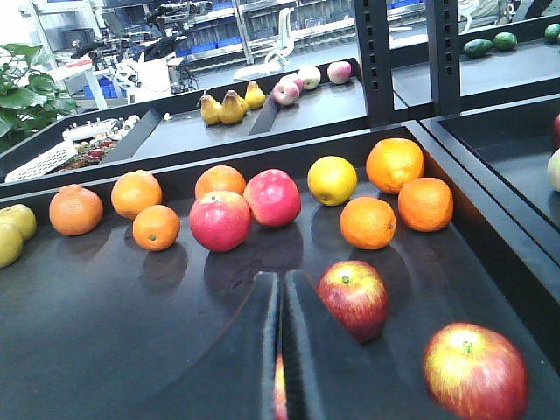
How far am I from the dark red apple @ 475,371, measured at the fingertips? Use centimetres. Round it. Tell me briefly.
Straight-line range from the fingertips to the dark red apple @ 475,371: 25 cm.
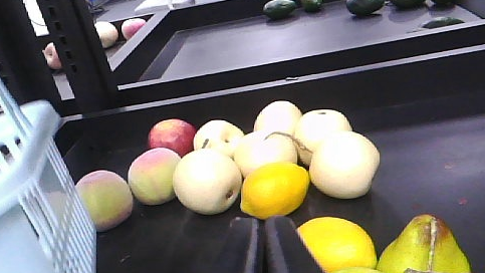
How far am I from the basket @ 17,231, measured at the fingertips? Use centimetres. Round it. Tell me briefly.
Straight-line range from the fingertips to the basket @ 17,231: 25 cm.
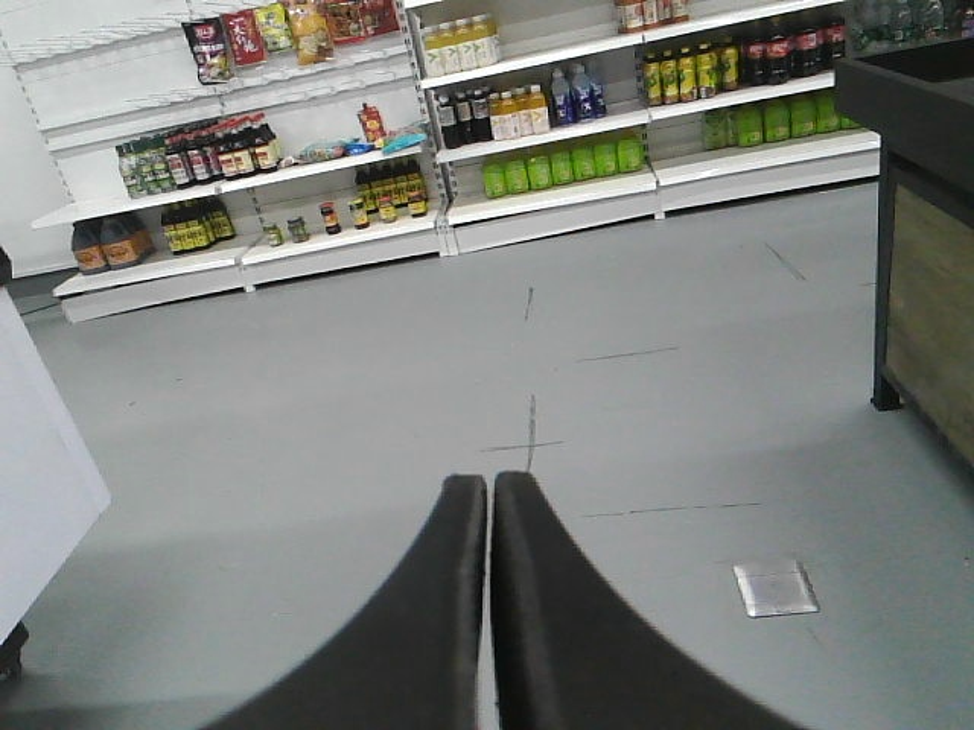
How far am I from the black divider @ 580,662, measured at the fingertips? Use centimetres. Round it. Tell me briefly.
Straight-line range from the fingertips to the black divider @ 580,662: 5 cm.
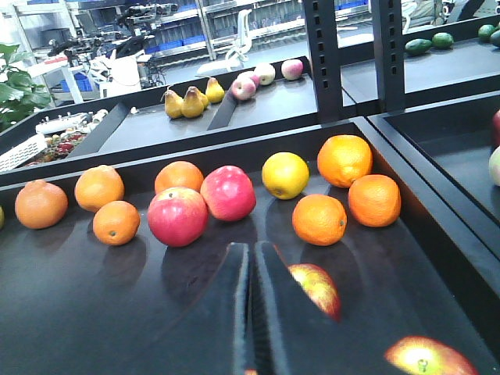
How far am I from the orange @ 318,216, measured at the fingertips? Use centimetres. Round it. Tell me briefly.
Straight-line range from the fingertips to the orange @ 318,216: 41 cm.
